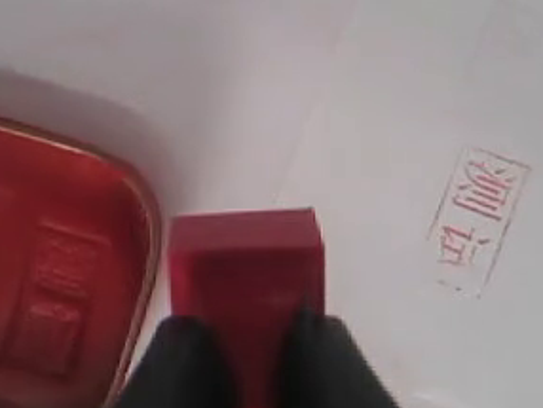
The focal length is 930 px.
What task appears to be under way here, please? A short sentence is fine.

The gripper appears to be using a stamp to make red marks on a white surface.

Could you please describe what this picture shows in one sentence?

A red block is held between two dark gripper fingers above a white surface with a red rectangular character mark on it, beside a red container with a rounded corner.

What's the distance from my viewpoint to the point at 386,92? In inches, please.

Roughly 10.3 in from the viewpoint.

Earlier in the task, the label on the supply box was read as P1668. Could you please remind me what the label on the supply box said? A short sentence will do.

The label on the supply box said P1668.

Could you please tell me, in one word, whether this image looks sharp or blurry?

Blurry

